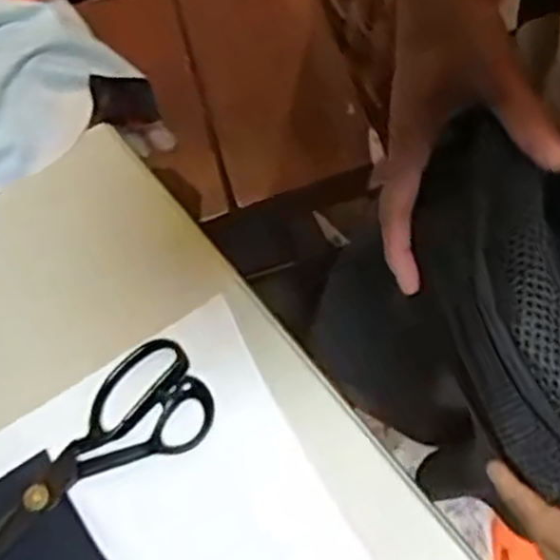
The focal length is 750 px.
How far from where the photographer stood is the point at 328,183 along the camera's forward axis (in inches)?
37.49

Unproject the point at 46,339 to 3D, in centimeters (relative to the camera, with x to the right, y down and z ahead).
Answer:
(-19.7, 4.6, 67.6)

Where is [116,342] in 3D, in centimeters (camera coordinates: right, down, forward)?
(-14.2, 5.0, 69.3)

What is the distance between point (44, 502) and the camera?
0.56 metres

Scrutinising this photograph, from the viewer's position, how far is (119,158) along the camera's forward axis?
672 mm

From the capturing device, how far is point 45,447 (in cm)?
58.3

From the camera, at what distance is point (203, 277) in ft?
2.32

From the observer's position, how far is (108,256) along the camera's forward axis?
2.260 ft

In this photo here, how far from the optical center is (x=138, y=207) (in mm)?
689

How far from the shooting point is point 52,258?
2.207 ft

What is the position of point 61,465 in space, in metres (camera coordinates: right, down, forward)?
(-0.151, 0.125, 0.566)

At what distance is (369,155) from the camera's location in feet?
3.12
